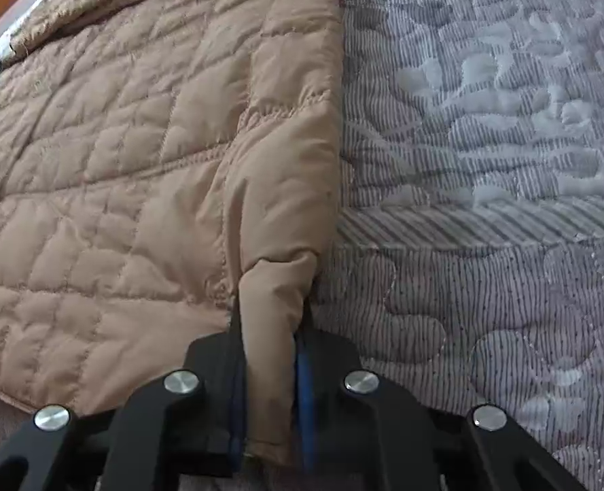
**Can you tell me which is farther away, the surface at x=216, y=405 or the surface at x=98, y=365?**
the surface at x=98, y=365

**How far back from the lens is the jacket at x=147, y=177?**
approximately 177 millimeters

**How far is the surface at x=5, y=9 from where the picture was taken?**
approximately 1290 millimeters

